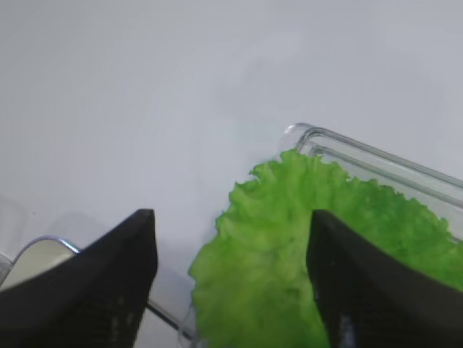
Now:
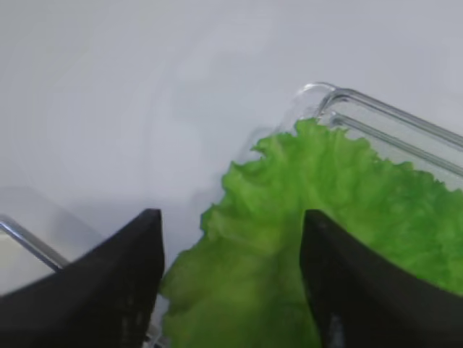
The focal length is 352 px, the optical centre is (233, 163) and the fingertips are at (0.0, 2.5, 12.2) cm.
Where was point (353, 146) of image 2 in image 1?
[328, 168]
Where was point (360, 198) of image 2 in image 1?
[336, 207]
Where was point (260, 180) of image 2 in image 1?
[256, 194]
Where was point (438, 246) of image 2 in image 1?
[398, 242]
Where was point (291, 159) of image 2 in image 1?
[279, 179]
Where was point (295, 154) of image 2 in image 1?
[282, 175]
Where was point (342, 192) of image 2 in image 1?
[321, 203]
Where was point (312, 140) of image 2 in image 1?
[295, 165]
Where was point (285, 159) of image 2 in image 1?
[274, 179]
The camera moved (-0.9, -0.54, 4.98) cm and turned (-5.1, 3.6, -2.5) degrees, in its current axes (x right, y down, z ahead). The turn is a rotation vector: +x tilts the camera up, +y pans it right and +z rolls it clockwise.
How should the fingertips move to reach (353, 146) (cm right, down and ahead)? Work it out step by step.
Same point in image 1: (328, 168)
Lens distortion: small
Corrected for the turn = (328, 168) rotated by (5.1, -3.6, 2.5) degrees = (305, 140)
Shift in x = 305 - 353 = -48 px
Pixels from centre = 305 - 233 = 72 px
Depth = (focal length × move right - pixels from centre × move ahead) / shift = (352 × (-0.9) - 72 × 4.98) / (-48) = (-316.8 - 358.56) / (-48) = -675.36 / (-48) = 14.1 cm
Right of the camera = (x - centre x) × depth / focal length = (353 - 233) × 14.1 / 352 = 4.8 cm
Down from the camera = (y - centre y) × depth / focal length = (146 - 163) × 14.1 / 352 = -0.7 cm
Offset = (right, down, depth) - fingertips = (4.8, -0.7, 14.1) - (0.0, 2.5, 12.2) = (4.8, -3.2, 1.9) cm
Between the fingers? no
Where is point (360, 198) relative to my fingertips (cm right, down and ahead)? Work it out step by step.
Same point in image 1: (336, 207)
Lens distortion: small
Corrected for the turn = (336, 207) rotated by (5.1, -3.6, 2.5) degrees = (310, 179)
Shift in x = 310 - 360 = -50 px
Pixels from centre = 310 - 233 = 77 px
Depth = (focal length × move right - pixels from centre × move ahead) / shift = (352 × (-0.9) - 77 × 4.98) / (-50) = (-316.8 - 383.46) / (-50) = -700.26 / (-50) = 14.0 cm
Right of the camera = (x - centre x) × depth / focal length = (360 - 233) × 14.0 / 352 = 5.1 cm
Down from the camera = (y - centre y) × depth / focal length = (198 - 163) × 14.0 / 352 = 1.4 cm
Offset = (right, down, depth) - fingertips = (5.1, 1.4, 14.0) - (0.0, 2.5, 12.2) = (5.1, -1.1, 1.8) cm
Between the fingers? no
